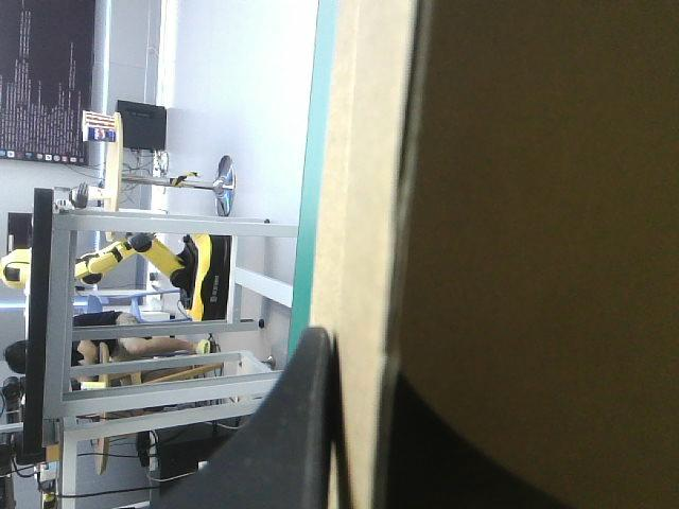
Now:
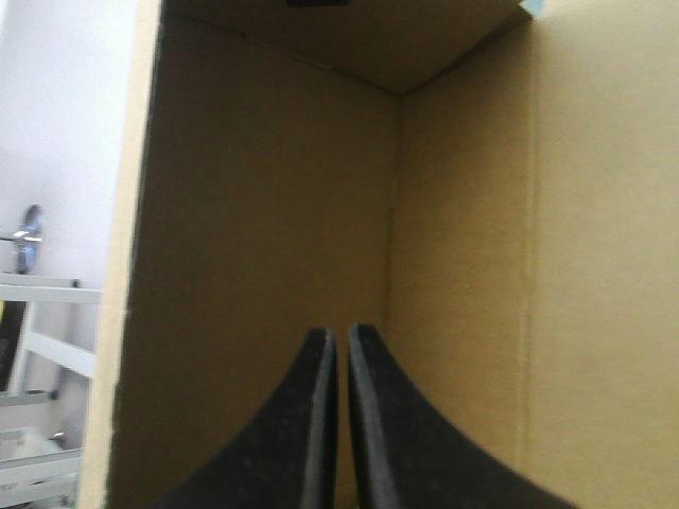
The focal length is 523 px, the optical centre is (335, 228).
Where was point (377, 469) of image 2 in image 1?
on the gripper
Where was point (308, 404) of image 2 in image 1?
on the gripper
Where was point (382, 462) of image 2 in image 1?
on the gripper
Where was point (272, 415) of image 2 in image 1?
on the gripper
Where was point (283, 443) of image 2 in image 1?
on the gripper
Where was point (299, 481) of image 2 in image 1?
on the gripper
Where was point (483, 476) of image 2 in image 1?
on the gripper
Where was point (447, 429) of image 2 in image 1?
on the gripper
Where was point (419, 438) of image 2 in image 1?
on the gripper
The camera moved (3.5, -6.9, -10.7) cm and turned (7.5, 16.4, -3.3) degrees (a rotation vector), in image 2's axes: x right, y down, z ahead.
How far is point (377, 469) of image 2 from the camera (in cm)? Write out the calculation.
In image 1: it moves with the camera, so can't triangulate
Depth by eye: about 6.7 cm
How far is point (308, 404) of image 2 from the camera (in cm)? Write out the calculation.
In image 1: it moves with the camera, so can't triangulate
Depth by eye: about 8.3 cm
